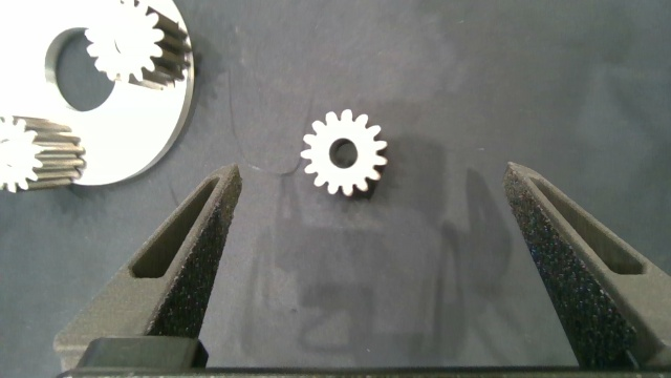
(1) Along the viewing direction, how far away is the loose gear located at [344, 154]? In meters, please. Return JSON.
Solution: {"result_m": 0.184}
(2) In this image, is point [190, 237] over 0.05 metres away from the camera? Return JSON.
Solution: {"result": true}
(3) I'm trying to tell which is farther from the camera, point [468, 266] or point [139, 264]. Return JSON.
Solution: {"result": "point [468, 266]"}
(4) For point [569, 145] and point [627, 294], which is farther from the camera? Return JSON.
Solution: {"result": "point [569, 145]"}
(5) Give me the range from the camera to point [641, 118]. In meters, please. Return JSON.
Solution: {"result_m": 0.168}
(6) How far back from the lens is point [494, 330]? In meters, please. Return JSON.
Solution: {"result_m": 0.189}
